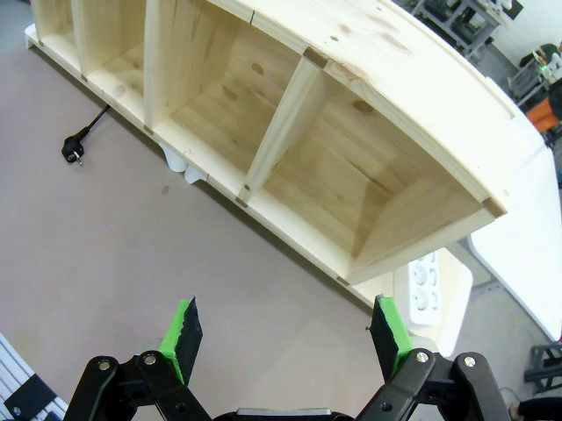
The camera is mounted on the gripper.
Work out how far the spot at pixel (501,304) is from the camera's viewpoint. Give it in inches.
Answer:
74.5
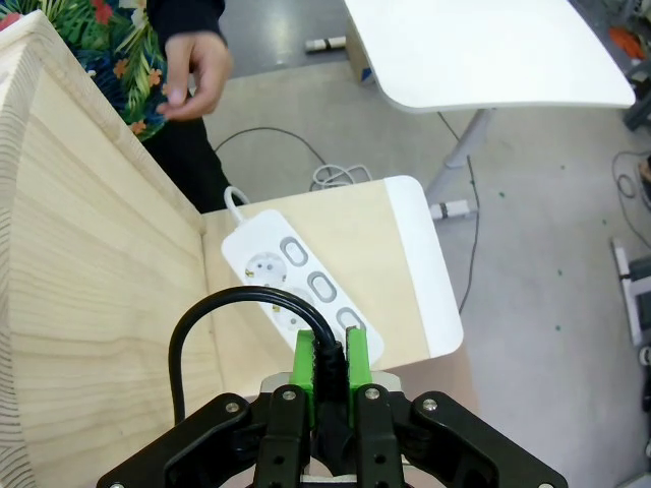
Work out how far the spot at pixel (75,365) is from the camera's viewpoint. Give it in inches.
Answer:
4.9
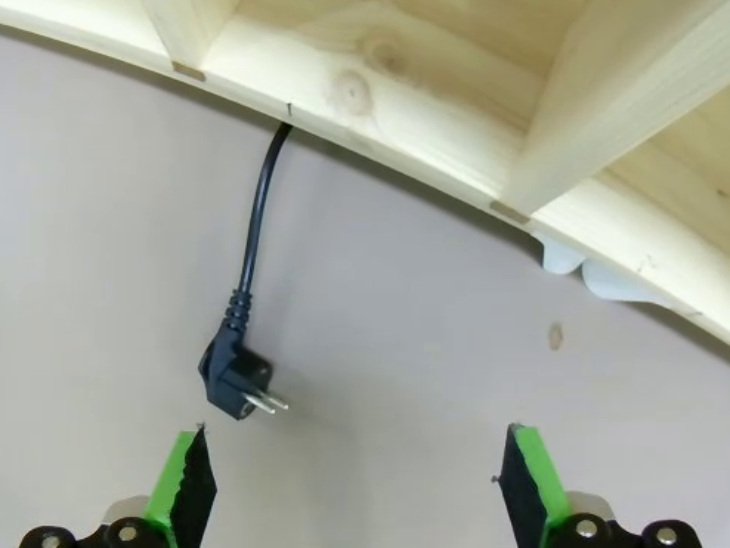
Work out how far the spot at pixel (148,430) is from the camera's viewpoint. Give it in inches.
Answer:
11.6
